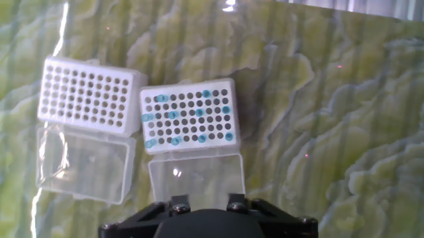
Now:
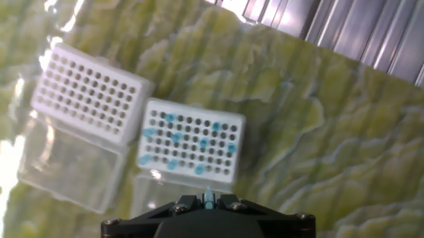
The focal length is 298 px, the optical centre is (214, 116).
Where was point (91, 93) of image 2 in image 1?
[89, 94]
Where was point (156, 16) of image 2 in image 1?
[133, 12]
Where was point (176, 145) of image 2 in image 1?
[176, 123]
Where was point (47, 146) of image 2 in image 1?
[62, 155]
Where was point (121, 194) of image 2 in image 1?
[139, 184]
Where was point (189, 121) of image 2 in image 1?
[182, 97]
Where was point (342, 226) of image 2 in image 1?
[353, 173]
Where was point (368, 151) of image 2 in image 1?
[363, 94]
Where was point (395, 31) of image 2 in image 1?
out of view
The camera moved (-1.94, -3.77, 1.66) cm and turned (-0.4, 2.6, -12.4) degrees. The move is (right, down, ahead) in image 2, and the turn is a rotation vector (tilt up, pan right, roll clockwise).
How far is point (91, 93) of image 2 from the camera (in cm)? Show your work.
Match in image 1: (89, 94)
Lens distortion: small
Without the rotation = (89, 94) rotated by (0.4, -2.6, 12.4) degrees = (81, 63)
Shift in y = 63 - 93 = -30 px
Pixels from centre = 63 - 116 = -53 px
Depth = (focal length * move down - pixels from centre * move ahead) / shift = (298 * (-3.77) - (-53) * 1.66) / (-30) = (-1123.46 - (-87.98)) / (-30) = -1035.48 / (-30) = 34.5 cm
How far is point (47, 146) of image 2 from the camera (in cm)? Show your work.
Match in image 1: (62, 155)
Lens distortion: small
Without the rotation = (62, 155) rotated by (0.4, -2.6, 12.4) degrees = (40, 118)
Shift in y = 118 - 146 = -28 px
Pixels from centre = 118 - 116 = 2 px
Depth = (focal length * move down - pixels from centre * move ahead) / shift = (298 * (-3.77) - 2 * 1.66) / (-28) = (-1123.46 - 3.32) / (-28) = -1126.78 / (-28) = 40.2 cm
